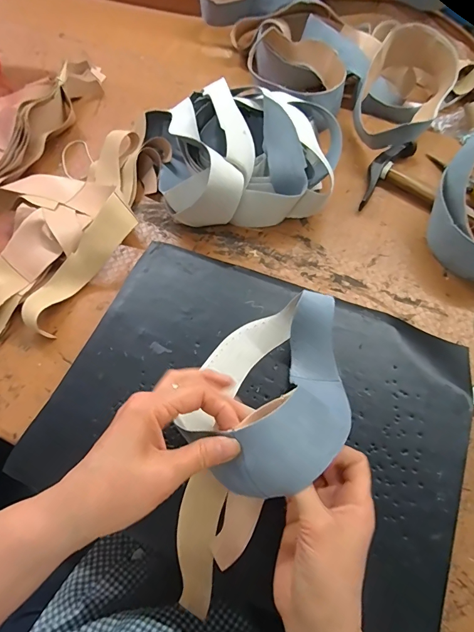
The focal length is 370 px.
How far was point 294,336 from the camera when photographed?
390 millimetres

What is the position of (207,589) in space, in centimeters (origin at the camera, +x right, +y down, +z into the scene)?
(-2.6, 23.5, 31.6)

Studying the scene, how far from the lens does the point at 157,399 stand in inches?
10.06

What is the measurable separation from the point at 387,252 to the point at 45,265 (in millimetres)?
447

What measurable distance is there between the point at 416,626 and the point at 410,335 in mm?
268

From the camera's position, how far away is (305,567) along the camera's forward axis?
0.250 meters

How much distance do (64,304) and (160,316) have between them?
0.429ft

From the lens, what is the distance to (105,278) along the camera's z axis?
0.490m

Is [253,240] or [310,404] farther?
[253,240]

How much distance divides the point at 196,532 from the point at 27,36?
943mm

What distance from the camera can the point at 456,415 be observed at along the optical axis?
1.231 feet

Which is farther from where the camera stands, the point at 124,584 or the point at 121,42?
the point at 121,42

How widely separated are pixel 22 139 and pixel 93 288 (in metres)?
0.277

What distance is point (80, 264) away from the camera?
1.533 ft

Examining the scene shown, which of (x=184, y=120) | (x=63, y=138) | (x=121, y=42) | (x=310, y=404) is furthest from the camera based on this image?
(x=121, y=42)

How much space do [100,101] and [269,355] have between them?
22.29 inches

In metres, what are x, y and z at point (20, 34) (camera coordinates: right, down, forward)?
(-0.433, -0.563, 0.737)

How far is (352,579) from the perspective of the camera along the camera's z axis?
252mm

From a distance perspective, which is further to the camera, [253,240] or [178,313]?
[253,240]

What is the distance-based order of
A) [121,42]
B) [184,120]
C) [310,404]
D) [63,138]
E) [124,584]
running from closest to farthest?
[310,404] → [124,584] → [184,120] → [63,138] → [121,42]

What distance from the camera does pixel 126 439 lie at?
0.234 m

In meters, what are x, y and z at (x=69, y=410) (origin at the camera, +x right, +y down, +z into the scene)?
(-0.180, 0.102, 0.395)

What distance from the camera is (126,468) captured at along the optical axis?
228 millimetres
